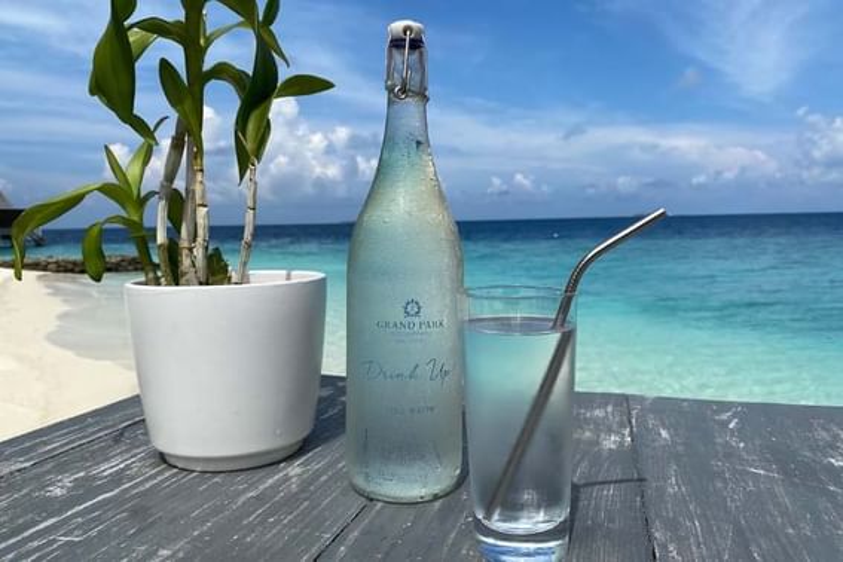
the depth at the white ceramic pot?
73.3 centimeters.
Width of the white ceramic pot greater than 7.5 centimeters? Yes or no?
Yes.
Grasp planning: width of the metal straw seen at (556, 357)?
0.6 centimeters.
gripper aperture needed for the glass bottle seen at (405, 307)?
6.8 centimeters.
